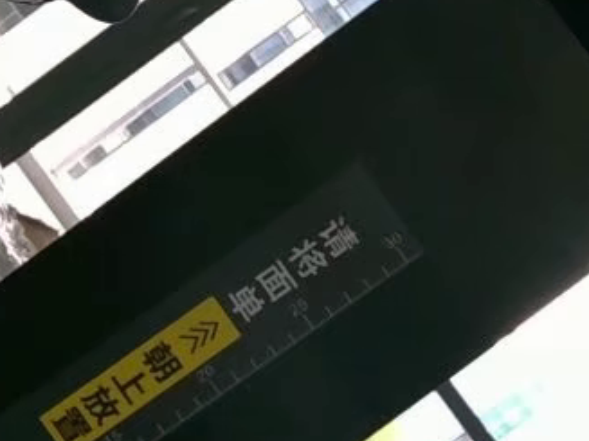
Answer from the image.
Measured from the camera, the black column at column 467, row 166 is 0.288 meters away.
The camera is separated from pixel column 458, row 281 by 0.290 meters.
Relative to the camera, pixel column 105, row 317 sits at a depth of 0.290 meters.
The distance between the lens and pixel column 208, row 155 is 0.289 meters.
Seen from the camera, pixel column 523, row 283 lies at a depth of 0.290 meters.
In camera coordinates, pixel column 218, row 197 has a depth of 0.289 meters.
